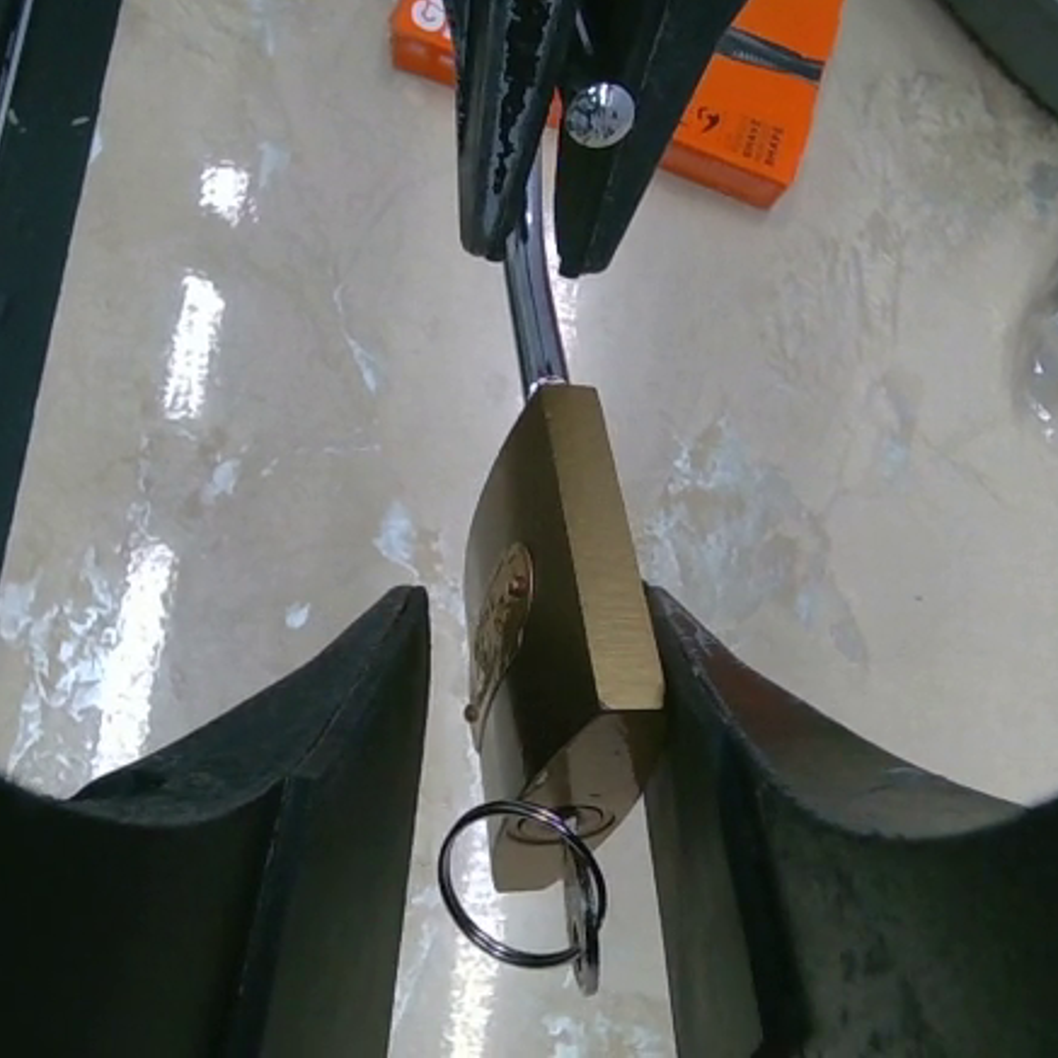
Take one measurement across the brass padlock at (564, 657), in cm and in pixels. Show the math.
Real size: about 5.8 cm
Opposite edges: (564, 383), (564, 817)
Size in the image = 817 - 383 = 434 px
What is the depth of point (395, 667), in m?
0.114
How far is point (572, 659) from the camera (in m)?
0.113
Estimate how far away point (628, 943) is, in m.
0.359
